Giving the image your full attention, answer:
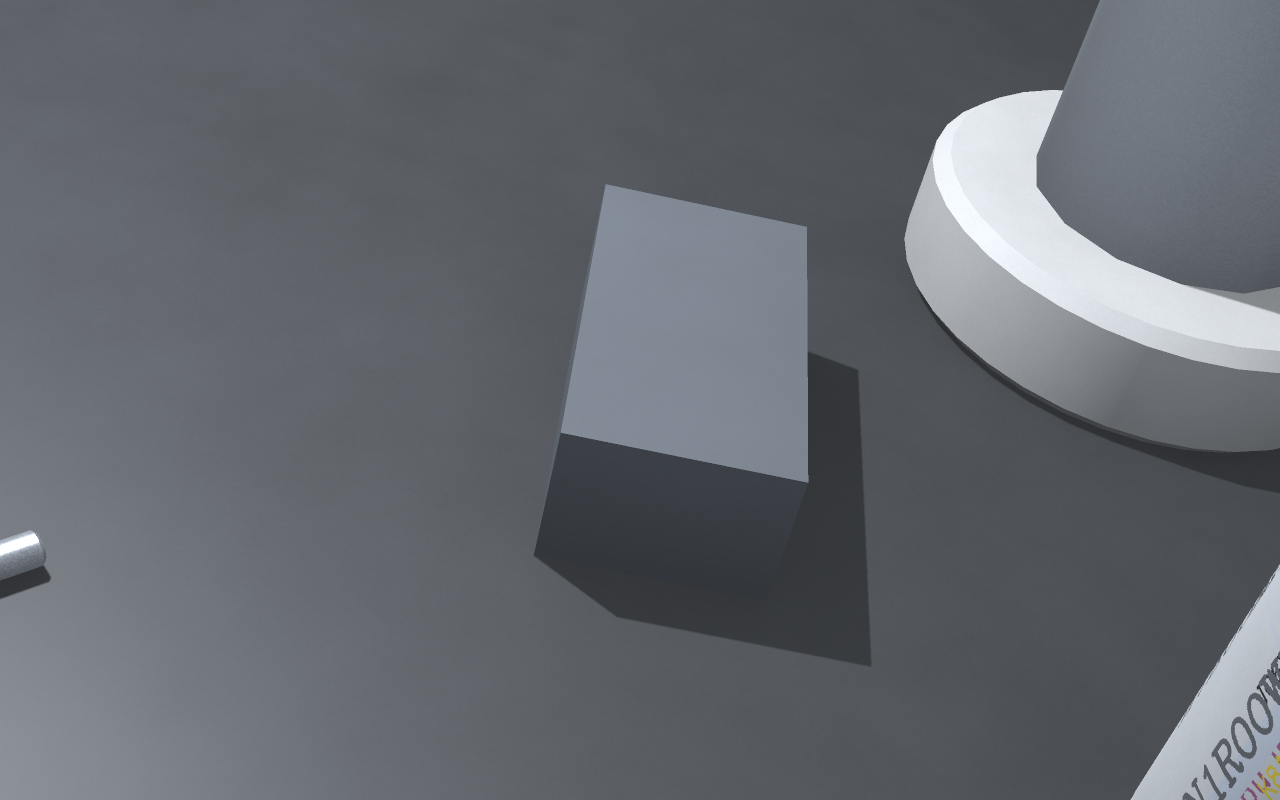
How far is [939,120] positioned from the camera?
546 mm

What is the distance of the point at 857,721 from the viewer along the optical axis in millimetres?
334

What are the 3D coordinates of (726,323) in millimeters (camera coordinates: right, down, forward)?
(20, -17, 370)

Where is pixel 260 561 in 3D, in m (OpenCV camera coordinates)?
(-0.079, 0.033, 0.335)

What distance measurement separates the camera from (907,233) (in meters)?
0.472

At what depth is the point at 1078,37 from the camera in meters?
0.621

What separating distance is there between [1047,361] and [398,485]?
17.4 cm

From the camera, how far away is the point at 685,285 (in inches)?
14.89

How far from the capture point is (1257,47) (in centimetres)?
38.5

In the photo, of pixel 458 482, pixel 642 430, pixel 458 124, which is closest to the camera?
pixel 642 430

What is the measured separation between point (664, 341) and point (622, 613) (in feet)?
0.201

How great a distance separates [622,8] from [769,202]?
12.0 cm

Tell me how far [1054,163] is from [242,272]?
8.60 inches

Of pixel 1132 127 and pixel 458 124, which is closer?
pixel 1132 127

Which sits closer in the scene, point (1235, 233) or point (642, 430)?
point (642, 430)

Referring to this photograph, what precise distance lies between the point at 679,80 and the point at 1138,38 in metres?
0.169

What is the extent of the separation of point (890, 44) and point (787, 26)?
0.038 meters

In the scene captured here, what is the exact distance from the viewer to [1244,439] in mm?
423

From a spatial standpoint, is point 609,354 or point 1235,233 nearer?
point 609,354

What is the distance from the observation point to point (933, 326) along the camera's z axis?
0.450 m

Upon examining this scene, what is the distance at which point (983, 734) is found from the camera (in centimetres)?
33.8

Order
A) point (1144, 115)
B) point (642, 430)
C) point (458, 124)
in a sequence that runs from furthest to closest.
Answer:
point (458, 124)
point (1144, 115)
point (642, 430)

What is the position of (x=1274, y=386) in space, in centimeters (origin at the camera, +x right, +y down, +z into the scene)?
(16.1, -0.3, 41.2)
